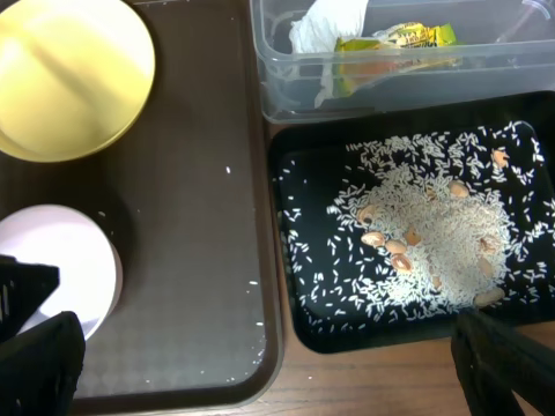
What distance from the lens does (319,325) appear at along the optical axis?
1.068ft

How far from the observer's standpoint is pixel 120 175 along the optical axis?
34.8 centimetres

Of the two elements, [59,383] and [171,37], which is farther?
[171,37]

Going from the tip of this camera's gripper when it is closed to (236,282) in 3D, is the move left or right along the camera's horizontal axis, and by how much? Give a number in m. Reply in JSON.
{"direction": "left", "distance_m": 0.032}

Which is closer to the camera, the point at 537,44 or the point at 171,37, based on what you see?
the point at 537,44

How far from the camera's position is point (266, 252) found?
33.3 cm

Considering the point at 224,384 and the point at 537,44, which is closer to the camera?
the point at 537,44

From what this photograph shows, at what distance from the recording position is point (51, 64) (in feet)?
1.207

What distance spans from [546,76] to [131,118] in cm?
36.4

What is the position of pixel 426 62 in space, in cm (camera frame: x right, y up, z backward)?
(11.0, 10.8, -28.3)

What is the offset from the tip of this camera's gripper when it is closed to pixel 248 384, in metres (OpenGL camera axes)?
(-0.020, -0.113, -0.218)

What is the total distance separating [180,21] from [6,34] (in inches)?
6.87

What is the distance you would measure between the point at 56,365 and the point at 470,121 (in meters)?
0.376

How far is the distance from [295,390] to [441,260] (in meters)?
0.169

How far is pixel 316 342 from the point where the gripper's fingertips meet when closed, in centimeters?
23.7

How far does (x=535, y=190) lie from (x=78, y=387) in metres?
0.444

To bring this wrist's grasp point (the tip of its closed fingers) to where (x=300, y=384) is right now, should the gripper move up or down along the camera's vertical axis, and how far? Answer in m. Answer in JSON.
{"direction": "down", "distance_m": 0.114}

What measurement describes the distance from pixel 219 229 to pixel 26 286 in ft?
0.533

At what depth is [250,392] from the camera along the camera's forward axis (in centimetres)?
30.5

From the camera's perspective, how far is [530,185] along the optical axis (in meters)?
0.355

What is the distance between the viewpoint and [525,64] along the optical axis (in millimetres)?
288

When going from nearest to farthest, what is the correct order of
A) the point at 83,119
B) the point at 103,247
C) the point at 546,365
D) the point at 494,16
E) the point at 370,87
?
the point at 546,365 → the point at 103,247 → the point at 370,87 → the point at 83,119 → the point at 494,16

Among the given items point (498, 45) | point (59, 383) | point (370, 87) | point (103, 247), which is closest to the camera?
point (59, 383)

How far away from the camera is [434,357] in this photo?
32.4 cm

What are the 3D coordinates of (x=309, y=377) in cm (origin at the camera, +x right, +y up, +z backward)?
(2.7, -14.3, -31.9)

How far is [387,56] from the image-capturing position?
0.893 ft

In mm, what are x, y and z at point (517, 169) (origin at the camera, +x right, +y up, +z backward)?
(223, 36, -357)
